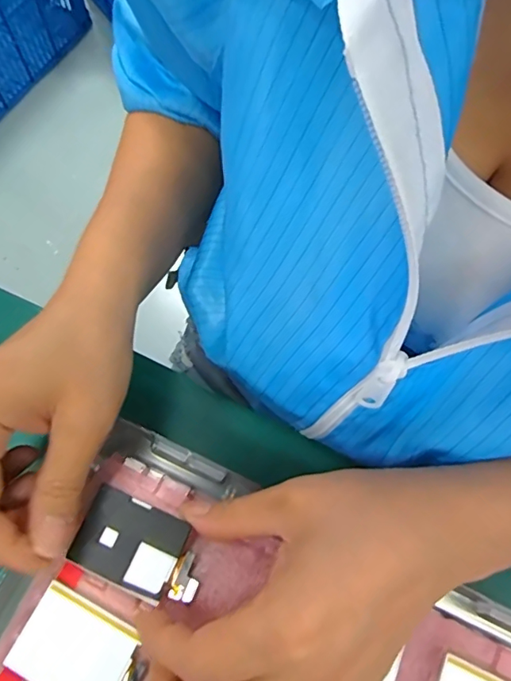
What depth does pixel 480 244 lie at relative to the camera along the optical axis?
176 millimetres

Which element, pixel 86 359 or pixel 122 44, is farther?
pixel 122 44

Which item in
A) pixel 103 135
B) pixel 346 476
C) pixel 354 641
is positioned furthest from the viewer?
pixel 103 135

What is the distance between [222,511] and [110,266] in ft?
0.413

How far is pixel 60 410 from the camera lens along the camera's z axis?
0.664 feet

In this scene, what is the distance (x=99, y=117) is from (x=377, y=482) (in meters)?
1.437

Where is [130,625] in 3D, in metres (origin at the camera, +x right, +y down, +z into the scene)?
(-0.052, 0.118, 0.204)

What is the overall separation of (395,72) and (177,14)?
0.394 feet

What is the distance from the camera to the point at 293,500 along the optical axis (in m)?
0.195

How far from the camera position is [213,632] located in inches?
6.56

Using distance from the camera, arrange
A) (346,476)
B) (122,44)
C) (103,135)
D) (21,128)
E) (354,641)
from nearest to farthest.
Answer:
(354,641)
(346,476)
(122,44)
(21,128)
(103,135)

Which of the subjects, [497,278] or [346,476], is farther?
[346,476]

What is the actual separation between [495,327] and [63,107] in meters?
1.419

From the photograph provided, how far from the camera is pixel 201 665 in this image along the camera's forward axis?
0.165m

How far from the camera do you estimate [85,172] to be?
135.8 centimetres

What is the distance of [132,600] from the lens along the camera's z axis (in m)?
0.212

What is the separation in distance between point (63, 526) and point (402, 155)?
187 millimetres

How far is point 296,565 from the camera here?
168 mm

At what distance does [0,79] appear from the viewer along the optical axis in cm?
117.9

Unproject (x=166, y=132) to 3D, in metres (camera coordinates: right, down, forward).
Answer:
(-0.053, -0.124, 0.294)

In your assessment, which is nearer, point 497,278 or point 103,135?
point 497,278

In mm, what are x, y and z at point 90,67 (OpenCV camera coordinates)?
(-447, -738, 1325)

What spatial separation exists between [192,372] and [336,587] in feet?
0.974
